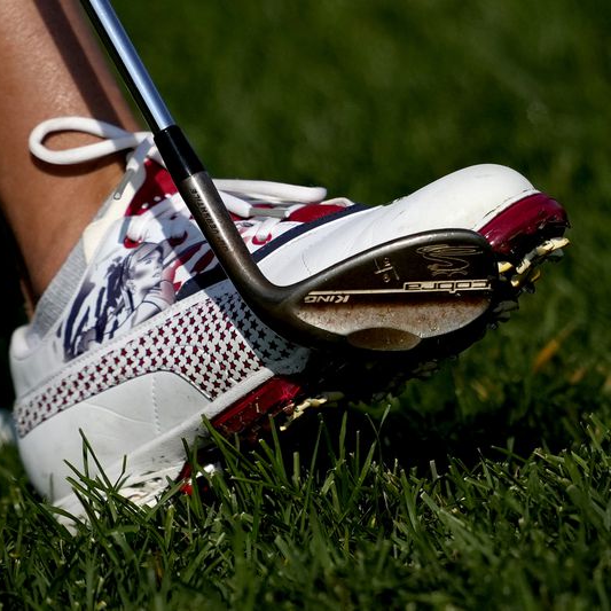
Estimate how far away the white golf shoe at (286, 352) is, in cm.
242.3
